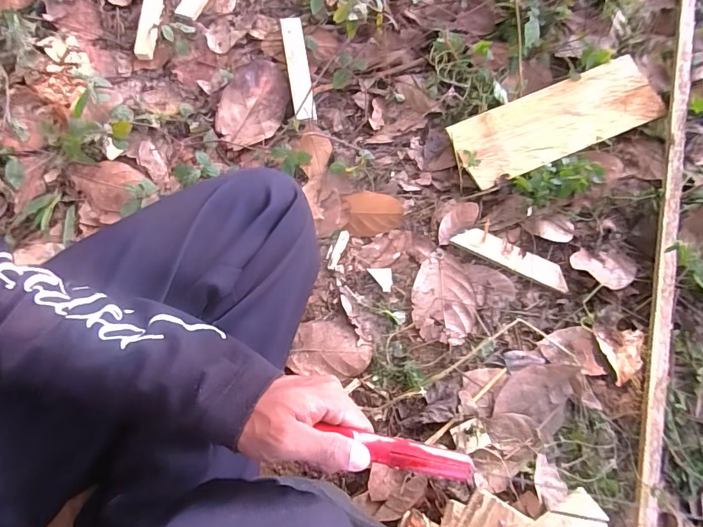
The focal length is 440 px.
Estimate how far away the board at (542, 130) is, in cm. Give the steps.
Edges: (458, 161), (650, 83)
Actual size ≈ 30.2 cm
Size in the image = √((650 - 458)² + (161 - 83)²) = 207 px
Depth = focal length · actual size / size in the image = 440 · 30.2 / 207 = 64.2 cm
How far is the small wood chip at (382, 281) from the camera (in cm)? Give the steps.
Edges: (367, 271), (391, 271)
Actual size ≈ 3.3 cm
Size in the image = 391 - 367 = 24 px
Depth = focal length · actual size / size in the image = 440 · 3.3 / 24 = 60.5 cm
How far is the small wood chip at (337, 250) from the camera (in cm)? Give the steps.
Edges: (346, 230), (329, 269)
Actual size ≈ 5.9 cm
Size in the image = √((346 - 329)² + (269 - 230)²) = 43 px
Depth = focal length · actual size / size in the image = 440 · 5.9 / 43 = 60.4 cm
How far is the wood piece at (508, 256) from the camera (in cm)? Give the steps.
Edges: (453, 236), (568, 289)
Actual size ≈ 17.0 cm
Size in the image = √((568 - 453)² + (289 - 236)²) = 127 px
Depth = focal length · actual size / size in the image = 440 · 17.0 / 127 = 58.9 cm
